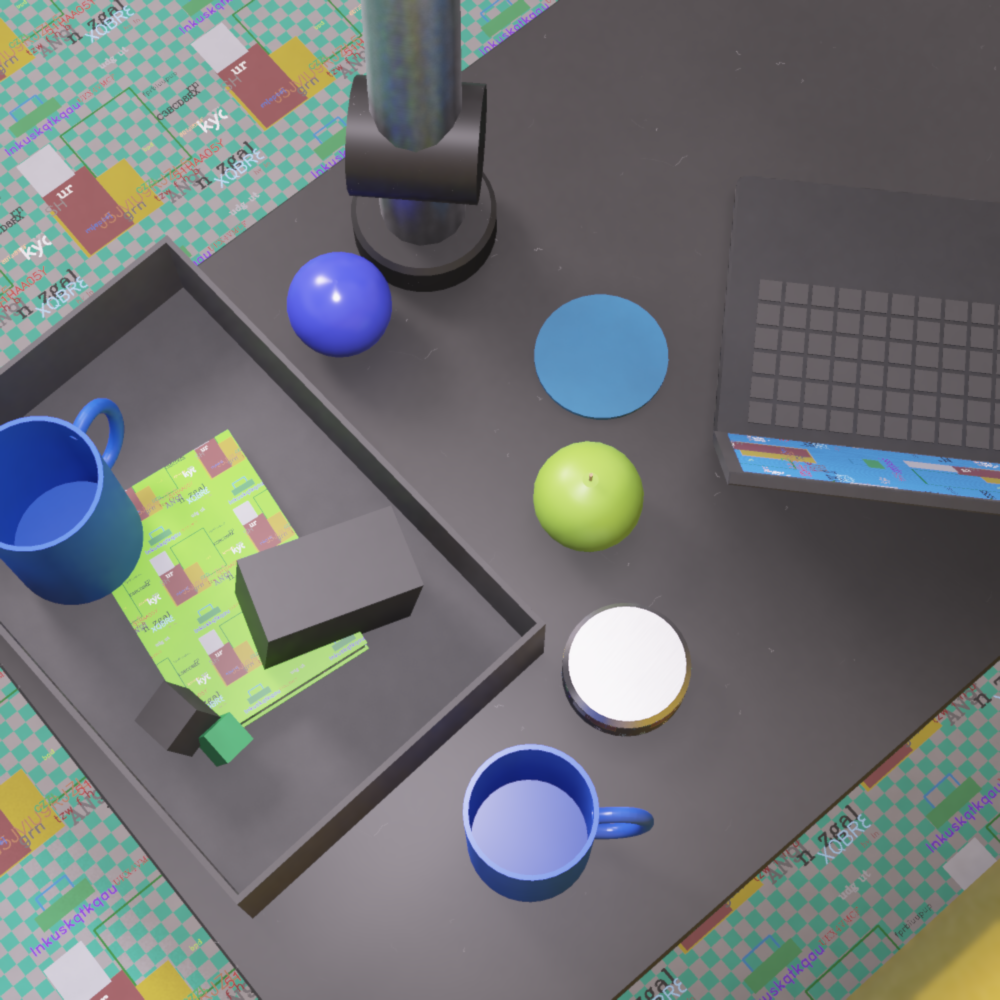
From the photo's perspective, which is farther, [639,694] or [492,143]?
[492,143]

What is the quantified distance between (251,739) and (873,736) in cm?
41.3

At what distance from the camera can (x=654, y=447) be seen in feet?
4.357

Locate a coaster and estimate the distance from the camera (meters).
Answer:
(601, 357), 1.346 meters

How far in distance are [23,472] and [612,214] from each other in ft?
1.519

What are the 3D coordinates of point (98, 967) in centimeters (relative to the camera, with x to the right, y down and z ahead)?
(-38.9, 45.3, 182.6)

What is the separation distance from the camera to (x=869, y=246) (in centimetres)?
136.5

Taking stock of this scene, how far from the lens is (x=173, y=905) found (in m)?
1.845

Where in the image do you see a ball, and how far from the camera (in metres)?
[339, 304], 1.288 metres

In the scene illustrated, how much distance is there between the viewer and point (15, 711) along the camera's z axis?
6.263 ft

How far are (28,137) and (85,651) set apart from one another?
1.018m

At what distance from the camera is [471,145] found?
4.009 feet

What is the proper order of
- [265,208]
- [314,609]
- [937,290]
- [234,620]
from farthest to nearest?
[265,208]
[937,290]
[234,620]
[314,609]

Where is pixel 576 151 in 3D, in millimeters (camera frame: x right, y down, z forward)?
(57, -260, 1405)

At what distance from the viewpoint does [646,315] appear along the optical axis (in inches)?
53.42

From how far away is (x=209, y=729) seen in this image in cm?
122.4

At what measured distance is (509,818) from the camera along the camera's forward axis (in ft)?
4.067

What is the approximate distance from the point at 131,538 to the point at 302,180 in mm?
931
